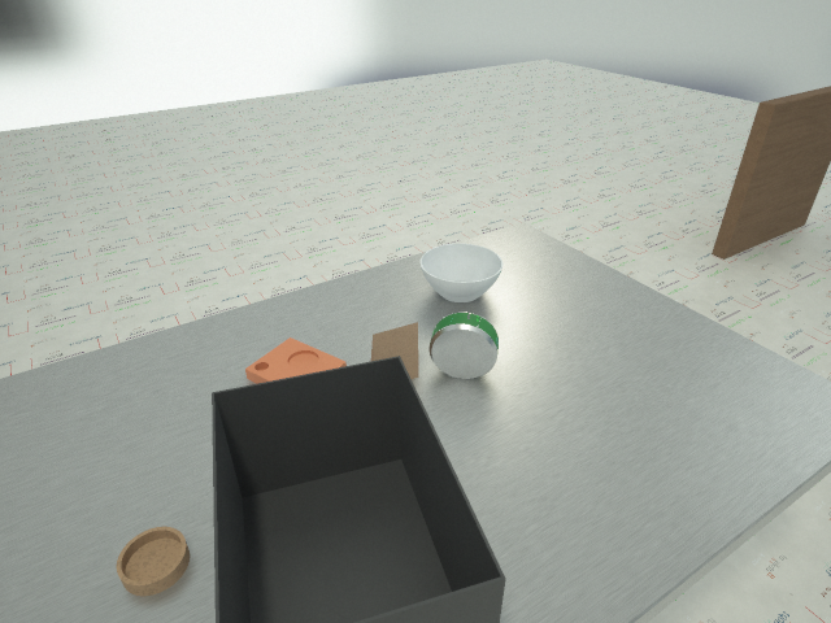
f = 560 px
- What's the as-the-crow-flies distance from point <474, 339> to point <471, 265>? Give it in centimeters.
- 27.0 centimetres.
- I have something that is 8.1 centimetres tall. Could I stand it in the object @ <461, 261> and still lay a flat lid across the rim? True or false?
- False.
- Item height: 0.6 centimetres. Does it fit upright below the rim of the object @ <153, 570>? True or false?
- True.
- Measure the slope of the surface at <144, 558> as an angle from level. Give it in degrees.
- 0°.
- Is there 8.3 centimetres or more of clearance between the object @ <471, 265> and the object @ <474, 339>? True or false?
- True.
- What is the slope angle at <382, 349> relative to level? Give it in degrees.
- 90°.
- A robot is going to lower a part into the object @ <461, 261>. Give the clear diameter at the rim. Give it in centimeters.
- 12.3 centimetres.
